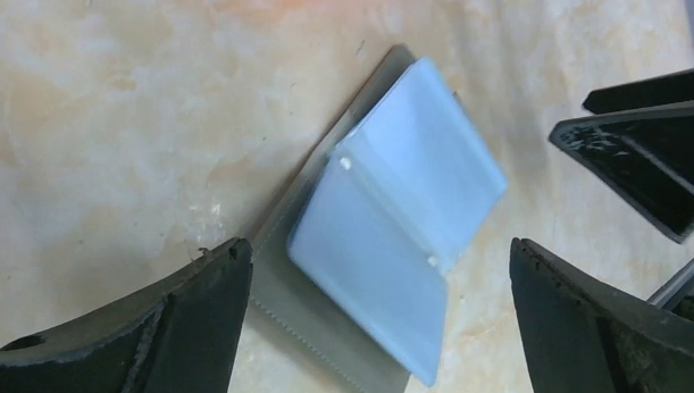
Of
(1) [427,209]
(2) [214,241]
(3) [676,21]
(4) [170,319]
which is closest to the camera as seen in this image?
(4) [170,319]

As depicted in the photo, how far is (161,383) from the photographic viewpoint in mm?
93

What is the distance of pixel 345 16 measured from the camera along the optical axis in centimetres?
24.1

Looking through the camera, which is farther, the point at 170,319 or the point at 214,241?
the point at 214,241

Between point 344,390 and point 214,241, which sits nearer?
point 214,241

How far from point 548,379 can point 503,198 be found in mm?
208

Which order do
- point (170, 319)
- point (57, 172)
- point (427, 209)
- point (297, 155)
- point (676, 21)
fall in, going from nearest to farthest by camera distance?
1. point (170, 319)
2. point (57, 172)
3. point (297, 155)
4. point (427, 209)
5. point (676, 21)

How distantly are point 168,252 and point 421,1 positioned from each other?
0.196 m

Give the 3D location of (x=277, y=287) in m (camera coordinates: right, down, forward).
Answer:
(-0.026, 0.035, 0.190)

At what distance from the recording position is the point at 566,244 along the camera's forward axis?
0.352 metres

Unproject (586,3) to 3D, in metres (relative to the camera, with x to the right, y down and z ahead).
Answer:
(0.212, -0.170, 0.415)

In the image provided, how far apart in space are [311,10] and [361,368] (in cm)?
16.3

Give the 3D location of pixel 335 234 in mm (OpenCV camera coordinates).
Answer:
(-4, 15, 200)

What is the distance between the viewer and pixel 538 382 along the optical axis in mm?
120

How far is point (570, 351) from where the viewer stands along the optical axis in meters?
0.099

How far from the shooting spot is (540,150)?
34.2cm

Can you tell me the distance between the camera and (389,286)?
0.213 meters

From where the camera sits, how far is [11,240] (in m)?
0.153

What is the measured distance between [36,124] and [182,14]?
66mm

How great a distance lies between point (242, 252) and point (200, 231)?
0.171ft

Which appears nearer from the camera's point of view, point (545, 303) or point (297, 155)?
point (545, 303)

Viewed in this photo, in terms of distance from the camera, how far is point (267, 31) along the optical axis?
0.699ft

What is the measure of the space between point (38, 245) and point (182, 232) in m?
0.044
